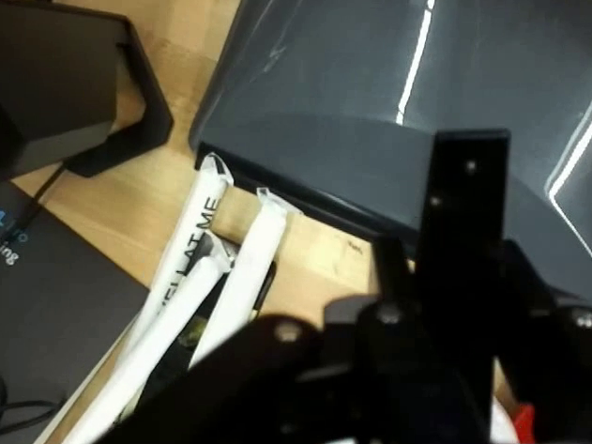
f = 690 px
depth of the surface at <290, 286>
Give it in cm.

36.3 cm

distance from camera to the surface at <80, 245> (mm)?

375 mm

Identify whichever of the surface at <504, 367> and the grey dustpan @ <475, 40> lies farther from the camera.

the grey dustpan @ <475, 40>

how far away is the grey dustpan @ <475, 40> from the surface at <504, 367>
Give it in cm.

22.0 cm

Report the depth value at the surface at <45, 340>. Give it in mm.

365 mm

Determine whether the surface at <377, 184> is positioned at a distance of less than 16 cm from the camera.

no

